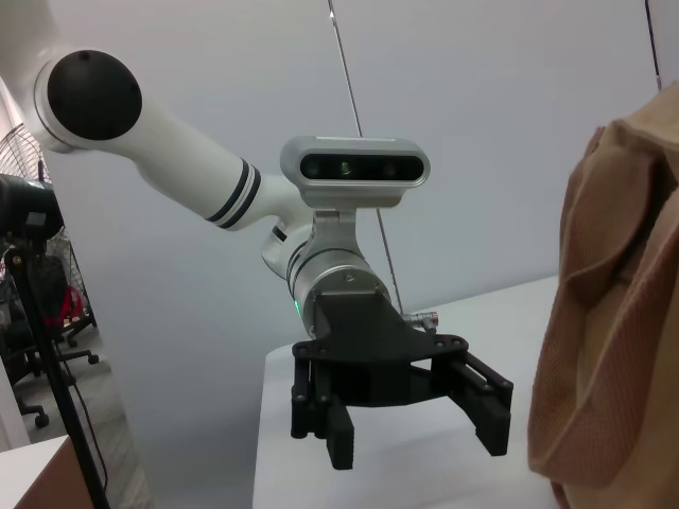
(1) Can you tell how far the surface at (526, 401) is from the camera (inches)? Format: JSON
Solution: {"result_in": 20.6}
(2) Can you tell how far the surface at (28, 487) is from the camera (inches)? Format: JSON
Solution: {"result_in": 47.1}
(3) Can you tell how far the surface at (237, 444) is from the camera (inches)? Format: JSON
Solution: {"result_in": 34.6}
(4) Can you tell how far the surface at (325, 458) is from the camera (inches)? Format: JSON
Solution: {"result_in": 19.8}
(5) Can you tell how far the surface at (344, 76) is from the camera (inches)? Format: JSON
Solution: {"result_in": 32.0}
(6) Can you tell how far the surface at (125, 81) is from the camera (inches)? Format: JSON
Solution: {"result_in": 17.4}
